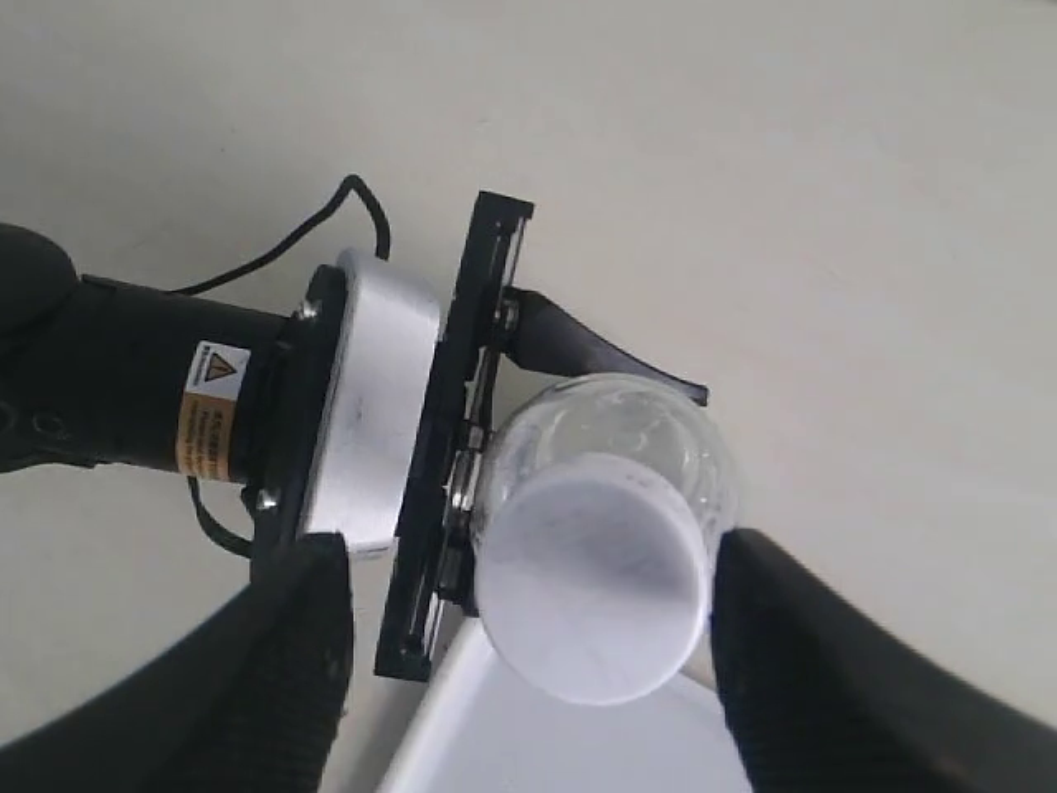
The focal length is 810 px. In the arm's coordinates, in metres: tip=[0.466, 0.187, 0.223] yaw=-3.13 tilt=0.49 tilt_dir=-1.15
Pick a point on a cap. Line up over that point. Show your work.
Cap: pixel (592, 579)
Going straight down, the gripper lands at: (543, 584)
Gap right in the image ≈ 0.007 m
Gap up in the image ≈ 0.002 m
Image right, in the arm's axes = (cos(yaw), sin(yaw)) = (cos(-3.13), sin(-3.13)) = (-1.000, -0.012)
Image up, in the arm's axes = (-sin(yaw), cos(yaw)) = (0.012, -1.000)
Move = gap right * image right + gap up * image up = 0.007 * (-1.000, -0.012) + 0.002 * (0.012, -1.000) = (-0.007, -0.002) m
New position = tip + move = (0.466, 0.187) + (-0.007, -0.002) = (0.459, 0.185) m
Distance to move = sqrt((-0.007)^2 + (-0.002)^2) = 0.007 m
Lined up before moving (within 0.02 m)? 0.007 < 0.02, so yes
